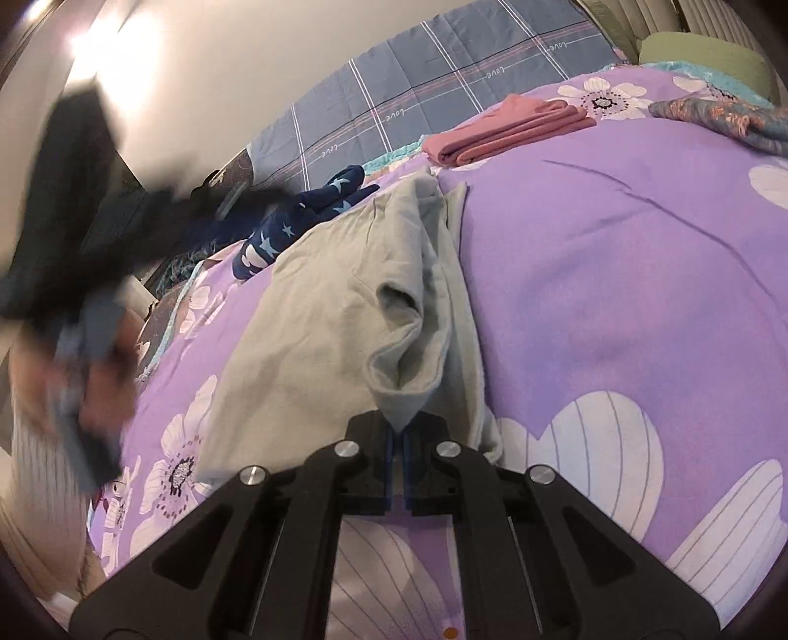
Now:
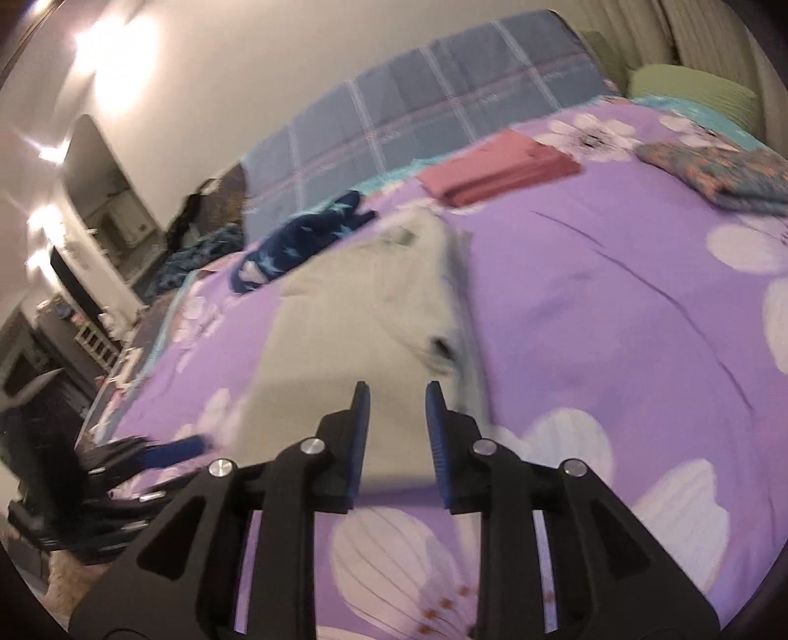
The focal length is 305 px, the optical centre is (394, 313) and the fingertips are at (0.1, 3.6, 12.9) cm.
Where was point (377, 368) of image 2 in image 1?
[350, 340]
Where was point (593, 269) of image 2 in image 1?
[619, 212]
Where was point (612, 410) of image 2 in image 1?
[659, 390]
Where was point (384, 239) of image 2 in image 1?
[375, 204]
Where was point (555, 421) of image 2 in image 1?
[579, 408]
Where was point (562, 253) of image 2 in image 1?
[578, 197]
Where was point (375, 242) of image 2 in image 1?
[366, 208]
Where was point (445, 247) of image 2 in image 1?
[436, 201]
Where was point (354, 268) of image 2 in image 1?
[340, 236]
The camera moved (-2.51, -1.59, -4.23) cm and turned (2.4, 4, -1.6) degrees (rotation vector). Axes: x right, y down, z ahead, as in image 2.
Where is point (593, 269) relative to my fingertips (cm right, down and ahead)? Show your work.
Same point in image 1: (619, 212)
Lens distortion: too large to triangulate
Estimated depth ≈ 17.6 cm
Right of the camera ≈ 13.8 cm
Down from the camera ≈ -3.0 cm
Offset = (right, down, depth) - fingertips = (13.8, -3.0, 17.6) - (0.1, 3.6, 12.9) = (13.7, -6.6, 4.7) cm
Between the fingers? no
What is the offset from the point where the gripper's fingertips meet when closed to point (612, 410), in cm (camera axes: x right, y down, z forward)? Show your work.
Same point in image 1: (659, 390)
Lens distortion: too large to triangulate
Estimated depth ≈ 11.8 cm
Right of the camera ≈ 11.0 cm
Down from the camera ≈ 4.9 cm
Offset = (right, down, depth) - fingertips = (11.0, 4.9, 11.8) - (0.1, 3.6, 12.9) = (10.9, 1.3, -1.1) cm
Between the fingers? no
